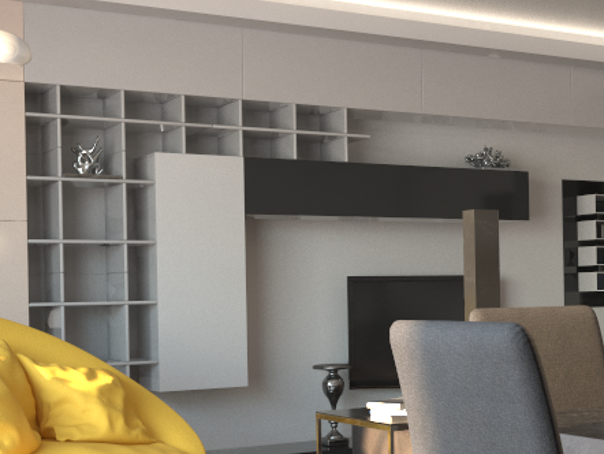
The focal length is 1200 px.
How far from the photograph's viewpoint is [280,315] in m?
7.42

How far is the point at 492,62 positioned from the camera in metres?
7.67

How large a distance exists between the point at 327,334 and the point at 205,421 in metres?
0.91

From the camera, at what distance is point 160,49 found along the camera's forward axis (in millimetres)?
6823

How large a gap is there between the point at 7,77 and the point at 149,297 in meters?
1.33

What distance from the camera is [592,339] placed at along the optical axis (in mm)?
2883

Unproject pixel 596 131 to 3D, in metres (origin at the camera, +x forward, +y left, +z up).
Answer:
(8.19, -2.02, 0.67)

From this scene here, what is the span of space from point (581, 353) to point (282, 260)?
4.65 m

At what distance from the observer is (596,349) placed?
2880 millimetres

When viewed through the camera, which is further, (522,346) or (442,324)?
(442,324)

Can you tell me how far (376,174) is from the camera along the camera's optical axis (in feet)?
23.9

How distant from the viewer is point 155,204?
6773 mm

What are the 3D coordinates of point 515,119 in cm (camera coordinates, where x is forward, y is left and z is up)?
(772, -136, 70)

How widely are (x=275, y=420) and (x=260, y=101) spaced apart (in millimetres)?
1887

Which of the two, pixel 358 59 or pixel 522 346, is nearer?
pixel 522 346

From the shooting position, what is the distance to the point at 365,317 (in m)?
7.49

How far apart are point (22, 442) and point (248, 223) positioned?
3.09m

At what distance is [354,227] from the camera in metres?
7.64

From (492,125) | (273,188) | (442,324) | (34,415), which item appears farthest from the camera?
(492,125)

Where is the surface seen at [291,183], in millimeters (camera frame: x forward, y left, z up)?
(7074, 49, 244)

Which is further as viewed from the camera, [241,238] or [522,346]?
[241,238]

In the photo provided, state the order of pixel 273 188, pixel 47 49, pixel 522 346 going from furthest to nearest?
pixel 273 188, pixel 47 49, pixel 522 346

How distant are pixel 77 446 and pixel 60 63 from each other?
258 cm
